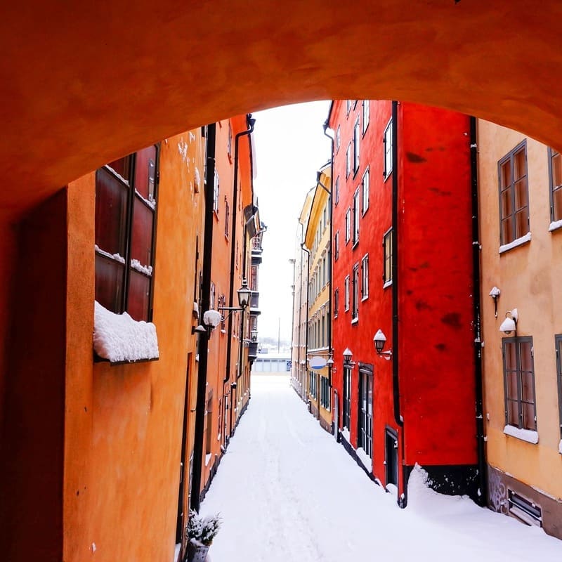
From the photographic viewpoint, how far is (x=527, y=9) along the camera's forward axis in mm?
2105

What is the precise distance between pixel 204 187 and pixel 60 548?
7.67 metres

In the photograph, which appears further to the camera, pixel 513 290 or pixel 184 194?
pixel 513 290

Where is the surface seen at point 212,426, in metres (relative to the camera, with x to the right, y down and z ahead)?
(-1.73, 3.67, 12.46)

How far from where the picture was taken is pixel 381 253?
12.8 metres

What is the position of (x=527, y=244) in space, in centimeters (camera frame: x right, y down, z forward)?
(417, -61, 835)

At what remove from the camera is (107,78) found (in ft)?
6.81

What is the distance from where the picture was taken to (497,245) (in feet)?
31.6

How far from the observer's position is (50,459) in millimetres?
2438

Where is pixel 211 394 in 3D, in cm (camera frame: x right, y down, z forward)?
(-166, 273, 1188)

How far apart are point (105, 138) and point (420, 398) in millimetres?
9180

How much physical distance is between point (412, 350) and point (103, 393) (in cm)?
824

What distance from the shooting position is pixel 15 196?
2385mm

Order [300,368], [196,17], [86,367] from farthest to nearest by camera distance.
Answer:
[300,368] → [86,367] → [196,17]

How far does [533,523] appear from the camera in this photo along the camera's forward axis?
8000 millimetres

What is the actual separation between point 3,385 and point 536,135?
3.49m

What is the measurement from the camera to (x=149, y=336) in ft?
13.4

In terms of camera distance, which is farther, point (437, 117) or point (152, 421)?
point (437, 117)

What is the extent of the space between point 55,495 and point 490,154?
10.1 metres

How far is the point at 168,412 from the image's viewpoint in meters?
5.36

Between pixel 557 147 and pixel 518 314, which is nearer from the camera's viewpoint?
pixel 557 147

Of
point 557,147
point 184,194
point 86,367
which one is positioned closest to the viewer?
point 86,367

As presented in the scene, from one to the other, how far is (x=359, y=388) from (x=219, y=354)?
15.4 feet
